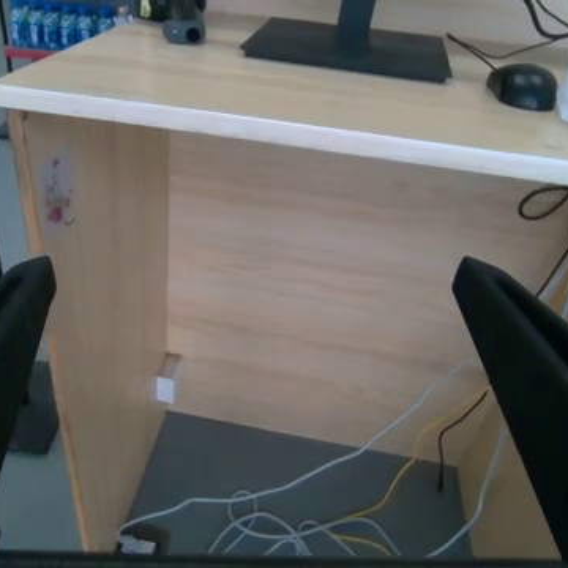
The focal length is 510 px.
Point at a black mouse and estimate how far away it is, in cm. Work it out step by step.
Pixel: (521, 81)
Opposite edges: (487, 82), (556, 89)
Span in pixels = √((556 − 487)² + (89 − 82)²) = 69 px
True span ≈ 6.5 cm
Depth = focal length × true span / span in pixels = 510 × 6.5 / 69 = 48.0 cm
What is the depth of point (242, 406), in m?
1.27
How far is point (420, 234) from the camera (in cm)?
91.0
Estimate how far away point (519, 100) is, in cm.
47.7
